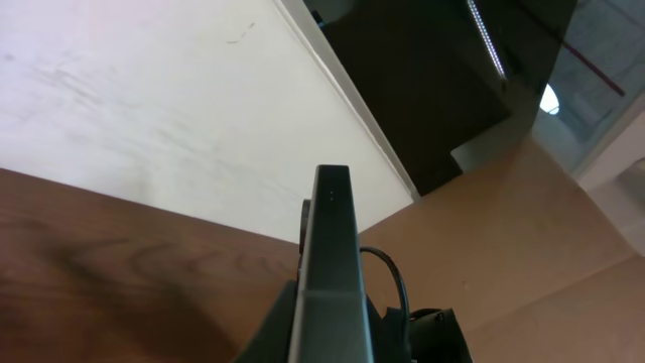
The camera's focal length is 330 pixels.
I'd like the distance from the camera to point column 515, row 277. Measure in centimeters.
It's roughly 90.0 cm from the lens.
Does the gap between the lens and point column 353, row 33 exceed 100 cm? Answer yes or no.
No.
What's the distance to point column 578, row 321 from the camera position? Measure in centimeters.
Roughly 80.8 cm.
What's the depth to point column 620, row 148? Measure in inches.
76.1 in from the camera.
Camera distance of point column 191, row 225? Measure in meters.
The depth is 0.611 m.
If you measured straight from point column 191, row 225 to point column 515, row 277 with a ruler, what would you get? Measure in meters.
It's about 0.849 m.
